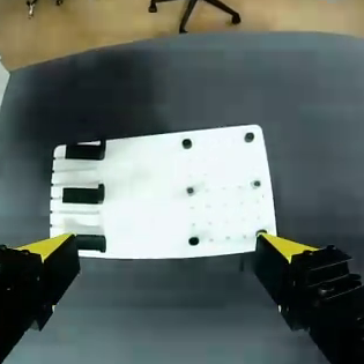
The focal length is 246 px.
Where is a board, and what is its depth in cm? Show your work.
Location: (166, 188)
Edge pixels: (154, 135), (166, 258)
Size in the image = √((166 − 154)² + (258 − 135)²) = 124 px
Actual size ≈ 15.8 cm
Distance from the camera = focal length × actual size ÷ size in the image = 246 × 15.8 ÷ 124 = 31.3 cm
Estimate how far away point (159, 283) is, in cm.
26.9
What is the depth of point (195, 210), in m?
0.287
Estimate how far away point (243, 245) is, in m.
0.266
